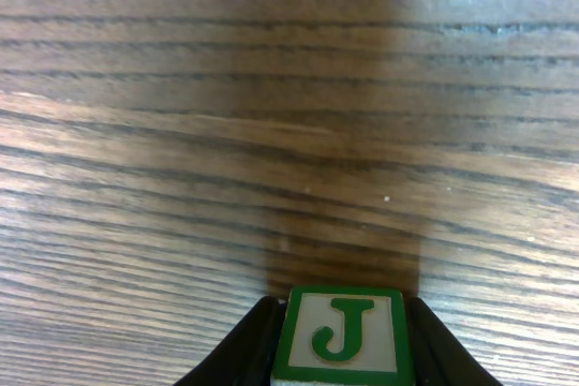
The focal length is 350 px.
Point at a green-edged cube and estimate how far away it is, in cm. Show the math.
Position in the image: (344, 346)
Edges: (281, 335), (407, 336)
Apparent size = √((407 − 281)² + (336 − 335)²) = 126 px
Physical size ≈ 2.9 cm
Depth = focal length × physical size / apparent size = 350 × 2.9 / 126 = 8.1 cm
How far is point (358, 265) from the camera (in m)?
0.093
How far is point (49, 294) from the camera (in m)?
0.104
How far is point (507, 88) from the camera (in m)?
0.071
